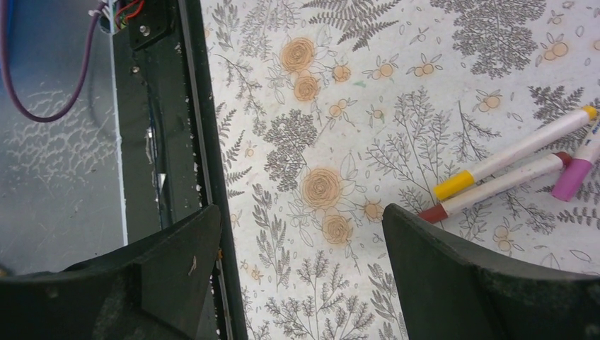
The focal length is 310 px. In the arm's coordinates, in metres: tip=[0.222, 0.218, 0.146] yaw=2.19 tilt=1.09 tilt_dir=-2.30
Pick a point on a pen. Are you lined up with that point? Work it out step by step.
Pen: pixel (572, 178)
Where the gripper would land, going straight down: (363, 218)
Gap right in the image ≈ 0.153 m
Gap up in the image ≈ 0.025 m
Image right, in the arm's axes = (cos(yaw), sin(yaw)) = (cos(2.19), sin(2.19)) = (-0.580, 0.814)
Image up, in the arm's axes = (-sin(yaw), cos(yaw)) = (-0.814, -0.580)
Move = gap right * image right + gap up * image up = 0.153 * (-0.580, 0.814) + 0.025 * (-0.814, -0.580) = (-0.109, 0.110) m
Goal = tip + move = (0.222, 0.218) + (-0.109, 0.110) = (0.113, 0.328) m
Distance to move = sqrt((-0.109)^2 + 0.110^2) = 0.155 m
Lined up (within 0.02 m)? 0.155 >= 0.02, so no
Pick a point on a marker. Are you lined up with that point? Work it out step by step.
Marker: pixel (578, 117)
Where the gripper would land, going straight down: (363, 218)
Gap right in the image ≈ 0.161 m
Gap up in the image ≈ 0.069 m
Image right, in the arm's axes = (cos(yaw), sin(yaw)) = (cos(2.19), sin(2.19)) = (-0.580, 0.814)
Image up, in the arm's axes = (-sin(yaw), cos(yaw)) = (-0.814, -0.580)
Move = gap right * image right + gap up * image up = 0.161 * (-0.580, 0.814) + 0.069 * (-0.814, -0.580) = (-0.150, 0.091) m
Goal = tip + move = (0.222, 0.218) + (-0.150, 0.091) = (0.072, 0.309) m
Distance to move = sqrt((-0.150)^2 + 0.091^2) = 0.175 m
Lined up (within 0.02 m)? 0.175 >= 0.02, so no
